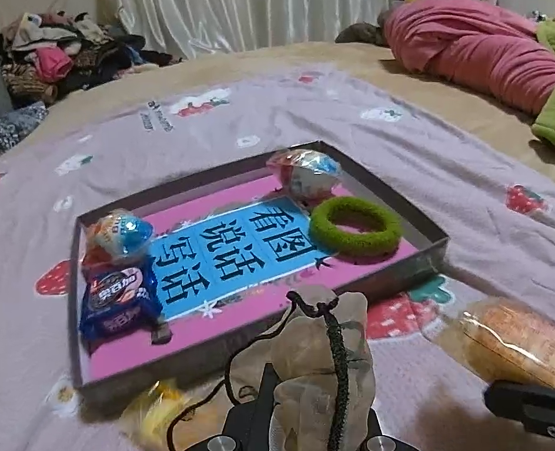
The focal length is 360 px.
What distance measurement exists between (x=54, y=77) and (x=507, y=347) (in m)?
1.76

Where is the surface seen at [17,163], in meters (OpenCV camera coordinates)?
(-0.565, -0.157, 0.638)

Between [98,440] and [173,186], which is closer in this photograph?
[98,440]

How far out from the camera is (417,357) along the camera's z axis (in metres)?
0.21

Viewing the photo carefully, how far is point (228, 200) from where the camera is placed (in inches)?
15.79

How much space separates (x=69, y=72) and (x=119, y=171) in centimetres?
134.5

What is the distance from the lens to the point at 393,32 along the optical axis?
2.932ft

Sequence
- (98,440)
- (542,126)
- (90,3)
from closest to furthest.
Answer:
(98,440) < (542,126) < (90,3)

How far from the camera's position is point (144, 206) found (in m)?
0.39

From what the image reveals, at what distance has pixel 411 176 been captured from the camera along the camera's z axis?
407mm

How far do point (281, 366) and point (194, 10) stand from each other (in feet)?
8.33

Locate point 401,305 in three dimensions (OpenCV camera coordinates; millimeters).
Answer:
(94, 59, 260)

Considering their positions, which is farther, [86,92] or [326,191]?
[86,92]

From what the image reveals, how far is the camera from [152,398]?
193mm

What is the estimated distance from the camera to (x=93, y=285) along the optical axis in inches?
10.80

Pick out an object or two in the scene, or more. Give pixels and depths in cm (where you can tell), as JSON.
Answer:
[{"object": "translucent beige mesh drawstring pouch", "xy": [323, 378]}, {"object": "pink quilt", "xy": [476, 43], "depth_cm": 69.5}, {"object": "blue snack packet", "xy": [120, 310], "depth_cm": 25.0}]

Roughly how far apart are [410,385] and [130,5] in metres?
2.58

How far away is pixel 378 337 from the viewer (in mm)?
236
